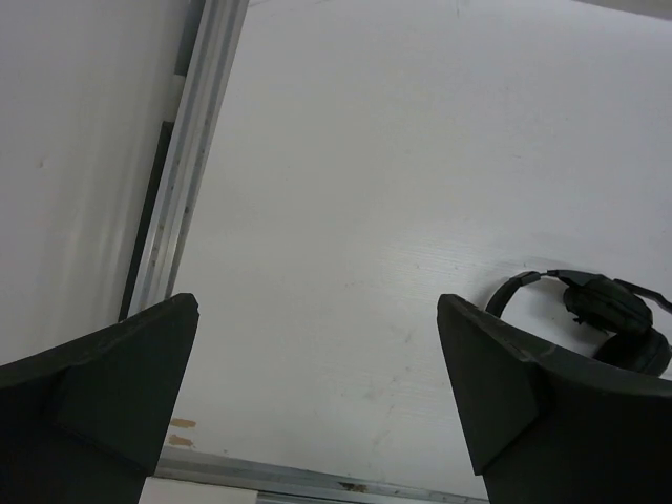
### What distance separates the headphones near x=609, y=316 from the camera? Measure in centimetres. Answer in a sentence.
From where the picture was taken, the headphones near x=609, y=316 are about 45 centimetres away.

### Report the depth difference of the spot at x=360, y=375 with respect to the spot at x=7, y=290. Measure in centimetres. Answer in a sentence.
Behind the spot at x=7, y=290, at a greater camera distance, sits the spot at x=360, y=375, by 16 centimetres.

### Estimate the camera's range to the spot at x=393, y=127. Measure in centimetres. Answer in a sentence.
The camera's distance to the spot at x=393, y=127 comes out to 54 centimetres.

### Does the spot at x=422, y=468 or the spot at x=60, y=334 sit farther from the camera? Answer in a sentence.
Looking at the spot at x=422, y=468 and the spot at x=60, y=334, the one further back is the spot at x=422, y=468.

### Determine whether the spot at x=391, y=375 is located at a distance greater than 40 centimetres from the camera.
yes

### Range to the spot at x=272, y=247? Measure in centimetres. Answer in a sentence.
The spot at x=272, y=247 has a depth from the camera of 49 centimetres.

